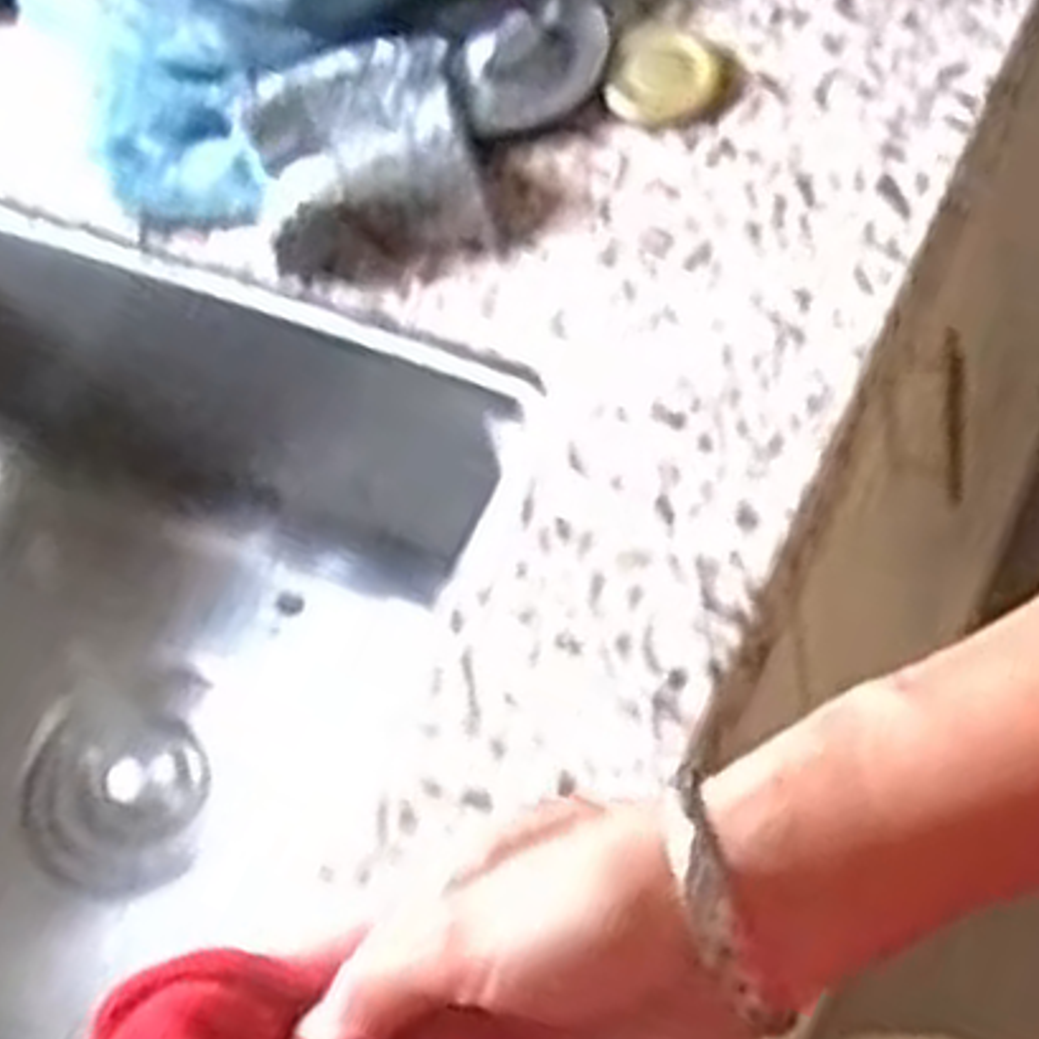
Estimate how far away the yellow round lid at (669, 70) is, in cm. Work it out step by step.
Opposite edges: (605, 80), (736, 80)
Actual size ≈ 5.4 cm
Size in pixels = 736 − 605 = 131 px
Focal length ≈ 1940 px
Depth = focal length × actual size / size in pixels = 1940 × 5.4 / 131 = 80.0 cm
